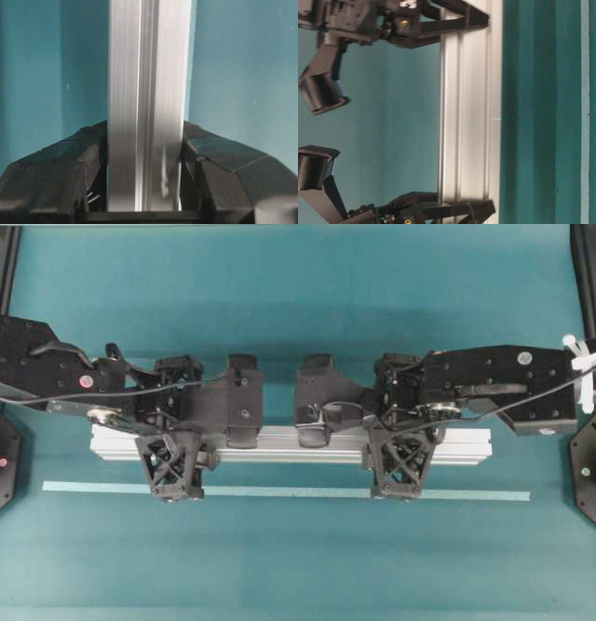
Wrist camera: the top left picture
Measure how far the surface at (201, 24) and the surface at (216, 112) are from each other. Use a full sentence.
The real-world distance between the surface at (201, 24) and the surface at (216, 112) is approximately 70 mm.
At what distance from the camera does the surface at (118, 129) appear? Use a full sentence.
As far as I can tell, the surface at (118, 129) is 113 mm from the camera.
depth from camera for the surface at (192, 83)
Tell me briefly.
The depth of the surface at (192, 83) is 235 mm.
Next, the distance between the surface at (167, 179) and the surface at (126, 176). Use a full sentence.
The surface at (167, 179) and the surface at (126, 176) are 16 mm apart.
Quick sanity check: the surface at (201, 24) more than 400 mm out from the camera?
no
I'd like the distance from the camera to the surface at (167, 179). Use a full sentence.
From the lens, the surface at (167, 179) is about 116 mm away.
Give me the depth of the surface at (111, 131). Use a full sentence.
The camera sees the surface at (111, 131) at a depth of 112 mm.
